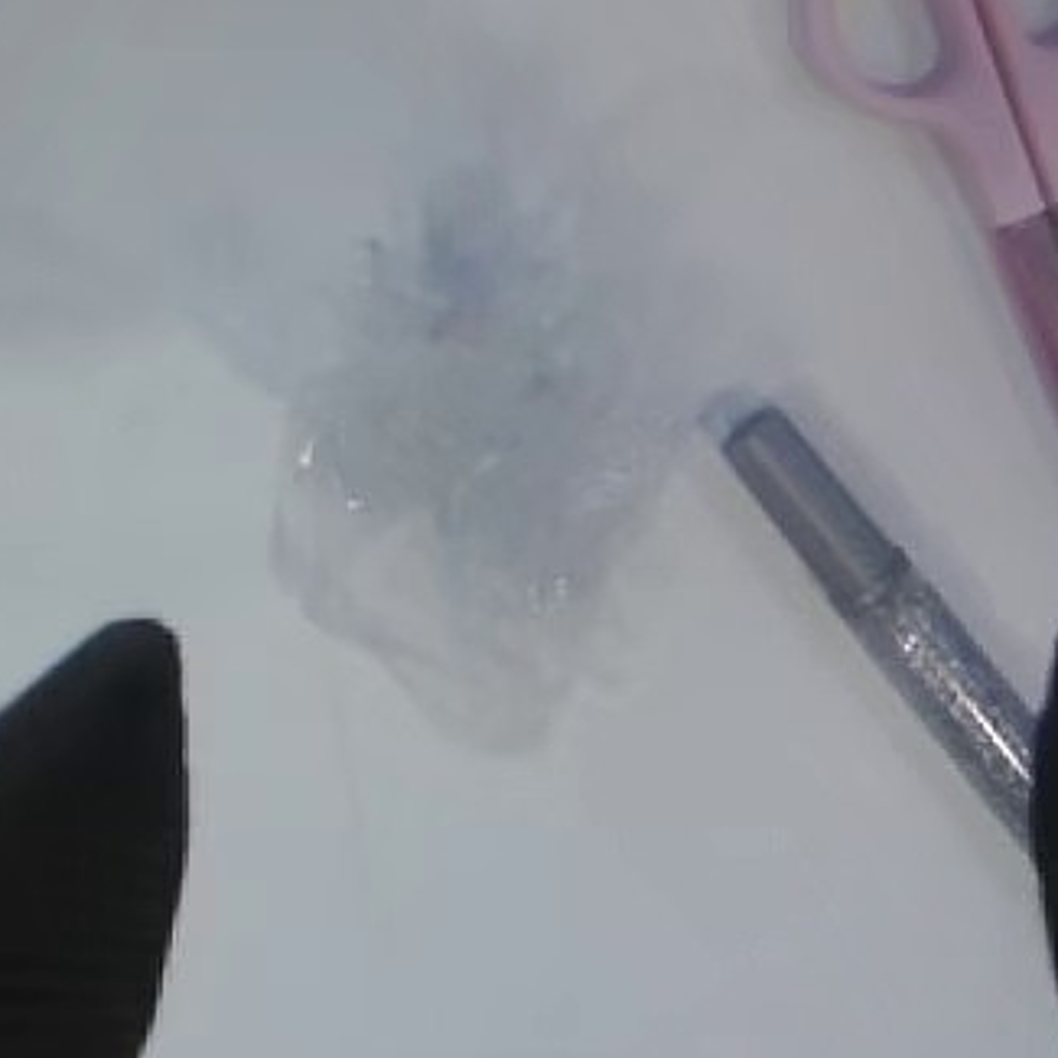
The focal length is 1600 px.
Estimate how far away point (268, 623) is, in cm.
25.5
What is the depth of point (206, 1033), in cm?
25.9
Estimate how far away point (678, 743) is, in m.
0.258
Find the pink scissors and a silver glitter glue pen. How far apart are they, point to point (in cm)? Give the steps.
Pink scissors: at (1004, 99), depth ≈ 25.0 cm
Silver glitter glue pen: at (900, 620), depth ≈ 24.7 cm
Gap in the image plane ≈ 8.2 cm
Depth gap = 25.0 − 24.7 = 0.3 cm
Total distance = √(gap in the image plane² + depth gap²) = √(8.2² + 0.3²) = 8.2 cm
